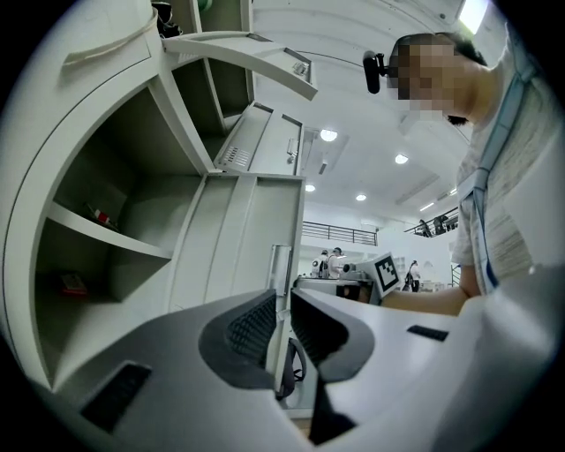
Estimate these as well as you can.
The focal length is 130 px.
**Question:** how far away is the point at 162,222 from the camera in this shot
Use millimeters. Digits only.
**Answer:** 295

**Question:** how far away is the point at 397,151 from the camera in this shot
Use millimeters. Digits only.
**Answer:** 1218

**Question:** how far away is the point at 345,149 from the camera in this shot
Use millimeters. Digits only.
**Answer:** 3650

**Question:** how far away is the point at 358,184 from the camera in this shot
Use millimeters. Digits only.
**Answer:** 4885

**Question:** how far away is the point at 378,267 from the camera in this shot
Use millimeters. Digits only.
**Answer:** 191

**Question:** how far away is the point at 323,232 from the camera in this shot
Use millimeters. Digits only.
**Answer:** 6284

